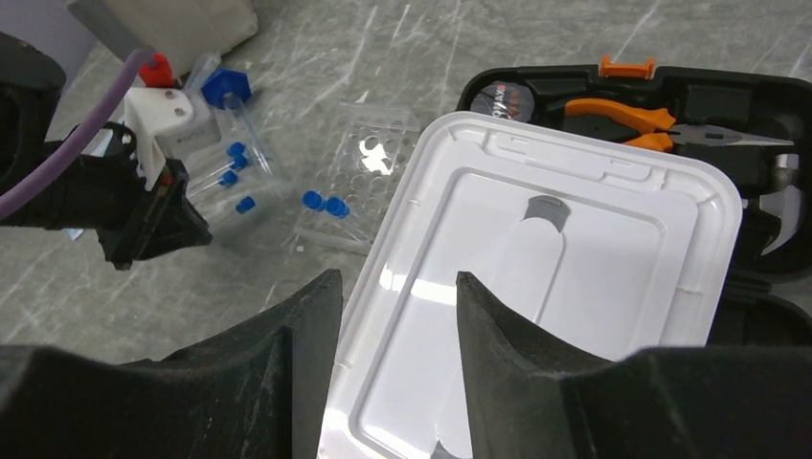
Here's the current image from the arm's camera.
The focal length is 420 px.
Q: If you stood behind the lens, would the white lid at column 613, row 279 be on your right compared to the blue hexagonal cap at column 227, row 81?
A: yes
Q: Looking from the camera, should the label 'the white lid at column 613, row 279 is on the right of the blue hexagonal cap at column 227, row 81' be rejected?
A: no
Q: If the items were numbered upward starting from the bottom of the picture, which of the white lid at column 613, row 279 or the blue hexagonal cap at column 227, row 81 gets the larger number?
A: the blue hexagonal cap
